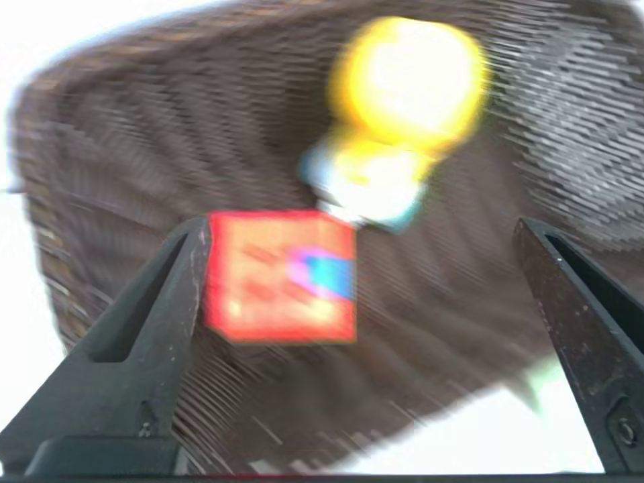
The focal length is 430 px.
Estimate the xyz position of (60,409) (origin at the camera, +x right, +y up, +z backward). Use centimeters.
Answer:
(-3.9, -2.5, -6.5)

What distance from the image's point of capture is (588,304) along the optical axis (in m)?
0.09

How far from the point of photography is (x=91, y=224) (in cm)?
20.5

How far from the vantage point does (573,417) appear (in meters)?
0.27

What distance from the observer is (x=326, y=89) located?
255 mm

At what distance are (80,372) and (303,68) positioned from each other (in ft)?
0.66

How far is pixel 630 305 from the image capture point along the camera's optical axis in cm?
8.7

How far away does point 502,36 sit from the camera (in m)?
0.26

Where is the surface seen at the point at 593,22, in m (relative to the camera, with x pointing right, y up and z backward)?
(0.142, 0.115, -0.223)

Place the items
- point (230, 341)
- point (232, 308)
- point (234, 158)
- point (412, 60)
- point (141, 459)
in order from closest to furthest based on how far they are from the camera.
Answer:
point (141, 459) < point (412, 60) < point (232, 308) < point (230, 341) < point (234, 158)

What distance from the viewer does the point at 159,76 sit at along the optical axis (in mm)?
205

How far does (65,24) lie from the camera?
315 millimetres

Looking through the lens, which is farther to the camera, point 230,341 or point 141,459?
point 230,341

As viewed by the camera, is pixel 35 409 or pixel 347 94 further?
pixel 347 94

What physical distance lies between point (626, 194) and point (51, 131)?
29.3cm

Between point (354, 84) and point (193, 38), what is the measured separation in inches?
2.97

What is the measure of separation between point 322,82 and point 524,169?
0.15 m
